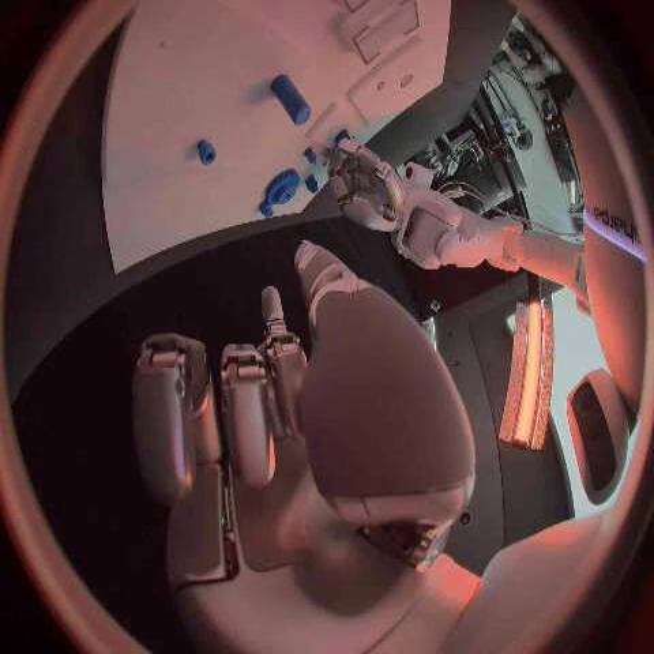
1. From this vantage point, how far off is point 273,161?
It's 0.199 meters away.
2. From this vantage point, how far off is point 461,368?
It's 1.566 meters away.
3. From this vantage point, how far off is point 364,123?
It's 0.219 meters away.
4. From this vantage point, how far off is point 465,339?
It's 1.732 meters away.
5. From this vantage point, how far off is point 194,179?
It's 0.131 meters away.
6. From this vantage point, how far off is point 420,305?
It's 2.385 meters away.
